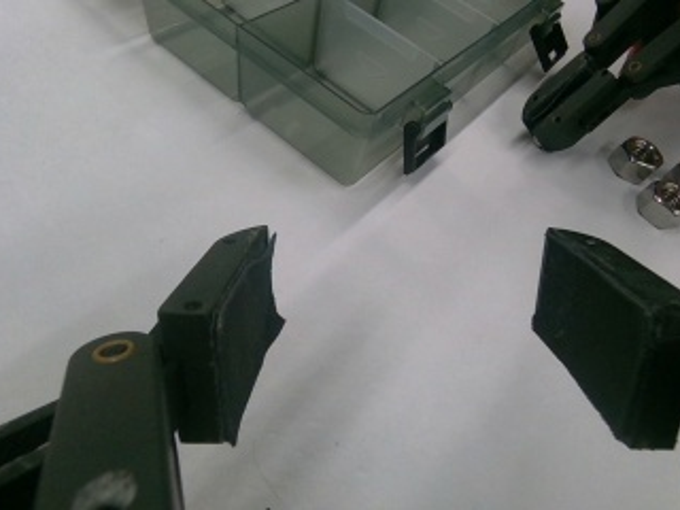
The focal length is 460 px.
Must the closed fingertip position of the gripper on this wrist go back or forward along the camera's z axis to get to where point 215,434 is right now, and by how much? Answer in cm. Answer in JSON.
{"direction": "back", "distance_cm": 3.6}

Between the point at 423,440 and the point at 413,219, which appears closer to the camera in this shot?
the point at 423,440

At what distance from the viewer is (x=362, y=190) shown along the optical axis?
0.637 feet

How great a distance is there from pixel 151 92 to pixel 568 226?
0.635 feet

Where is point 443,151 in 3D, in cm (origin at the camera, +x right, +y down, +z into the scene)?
(4.8, -4.8, 21.5)

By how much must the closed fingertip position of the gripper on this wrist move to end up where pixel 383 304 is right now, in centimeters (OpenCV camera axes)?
(0.1, 1.6, 5.7)

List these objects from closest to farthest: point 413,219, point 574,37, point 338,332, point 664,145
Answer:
1. point 338,332
2. point 413,219
3. point 664,145
4. point 574,37

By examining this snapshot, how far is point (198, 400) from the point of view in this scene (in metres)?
0.074

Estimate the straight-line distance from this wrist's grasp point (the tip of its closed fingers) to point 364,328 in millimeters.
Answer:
57

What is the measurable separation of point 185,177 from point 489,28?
14.9 centimetres

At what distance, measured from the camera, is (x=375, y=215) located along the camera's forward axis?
18.8 centimetres

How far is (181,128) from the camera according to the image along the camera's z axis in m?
0.196

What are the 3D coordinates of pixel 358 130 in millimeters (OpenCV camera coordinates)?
(6, -43, 161)

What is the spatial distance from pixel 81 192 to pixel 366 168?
0.108 meters

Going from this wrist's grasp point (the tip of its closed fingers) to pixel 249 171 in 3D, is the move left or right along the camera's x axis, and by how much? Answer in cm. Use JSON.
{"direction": "left", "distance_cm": 5.1}

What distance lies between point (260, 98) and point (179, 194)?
0.169ft

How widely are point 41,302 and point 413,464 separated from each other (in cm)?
12.8

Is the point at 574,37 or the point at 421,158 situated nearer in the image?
the point at 421,158

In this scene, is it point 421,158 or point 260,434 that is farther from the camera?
point 421,158

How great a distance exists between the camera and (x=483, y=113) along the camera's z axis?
0.766 ft

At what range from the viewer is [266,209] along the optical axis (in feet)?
0.595

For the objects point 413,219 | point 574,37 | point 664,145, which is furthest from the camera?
point 574,37

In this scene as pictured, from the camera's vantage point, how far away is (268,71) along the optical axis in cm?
17.4

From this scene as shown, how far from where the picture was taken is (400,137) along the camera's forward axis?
19.2 cm

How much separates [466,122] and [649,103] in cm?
12.7

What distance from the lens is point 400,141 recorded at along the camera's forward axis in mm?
197

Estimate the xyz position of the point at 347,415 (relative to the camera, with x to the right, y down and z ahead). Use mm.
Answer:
(2, 51, 146)
